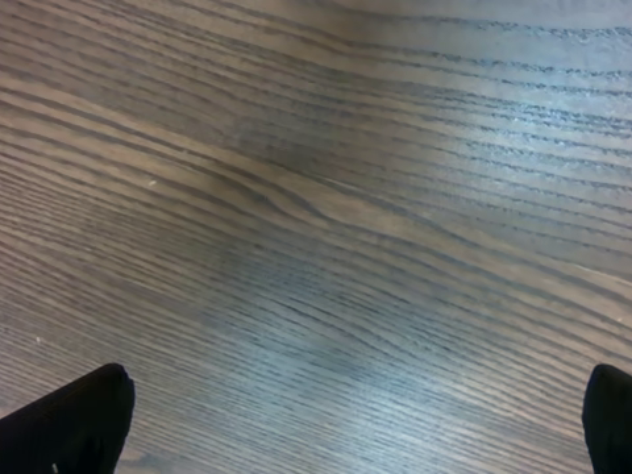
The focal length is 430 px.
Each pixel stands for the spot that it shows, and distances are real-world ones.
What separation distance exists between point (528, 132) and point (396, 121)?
0.157 ft

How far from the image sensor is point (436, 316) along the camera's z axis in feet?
0.571

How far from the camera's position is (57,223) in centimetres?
19.9

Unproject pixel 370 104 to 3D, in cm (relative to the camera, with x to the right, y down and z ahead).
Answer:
(2.1, -4.9, 15.8)

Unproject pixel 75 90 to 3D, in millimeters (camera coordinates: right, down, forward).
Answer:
(-97, -60, 181)

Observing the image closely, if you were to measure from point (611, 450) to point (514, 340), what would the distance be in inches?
3.93

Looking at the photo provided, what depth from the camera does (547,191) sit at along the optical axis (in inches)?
6.01

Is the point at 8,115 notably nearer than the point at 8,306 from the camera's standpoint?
Yes

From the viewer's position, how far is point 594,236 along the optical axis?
153 millimetres

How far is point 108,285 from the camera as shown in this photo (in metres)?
0.203

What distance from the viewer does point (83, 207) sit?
195 millimetres

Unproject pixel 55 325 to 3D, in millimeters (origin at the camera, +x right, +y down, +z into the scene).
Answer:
(-125, 43, 215)

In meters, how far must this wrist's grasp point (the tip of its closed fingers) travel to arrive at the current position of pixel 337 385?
0.103

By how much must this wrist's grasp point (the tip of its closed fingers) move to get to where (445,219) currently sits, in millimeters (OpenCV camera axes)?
(43, -41, 68)

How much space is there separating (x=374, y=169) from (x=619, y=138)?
0.089 metres

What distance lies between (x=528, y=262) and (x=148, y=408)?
19.1 cm

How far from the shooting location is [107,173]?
188 mm

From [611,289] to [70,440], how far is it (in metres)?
0.178

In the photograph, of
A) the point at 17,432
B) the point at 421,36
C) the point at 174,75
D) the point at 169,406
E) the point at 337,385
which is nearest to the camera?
the point at 17,432

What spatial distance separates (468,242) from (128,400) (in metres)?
0.125

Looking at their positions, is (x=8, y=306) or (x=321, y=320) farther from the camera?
(x=8, y=306)

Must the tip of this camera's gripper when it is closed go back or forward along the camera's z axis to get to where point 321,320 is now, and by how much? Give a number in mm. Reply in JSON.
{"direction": "forward", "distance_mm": 91}

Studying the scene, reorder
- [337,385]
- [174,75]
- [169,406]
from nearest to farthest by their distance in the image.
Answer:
[174,75]
[337,385]
[169,406]

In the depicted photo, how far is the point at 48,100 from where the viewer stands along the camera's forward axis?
0.185 m

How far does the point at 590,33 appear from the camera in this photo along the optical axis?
137 mm

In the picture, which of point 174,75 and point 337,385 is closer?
point 174,75

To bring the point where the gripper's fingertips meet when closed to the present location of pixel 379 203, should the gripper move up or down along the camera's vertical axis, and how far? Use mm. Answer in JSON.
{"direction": "up", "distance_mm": 47}
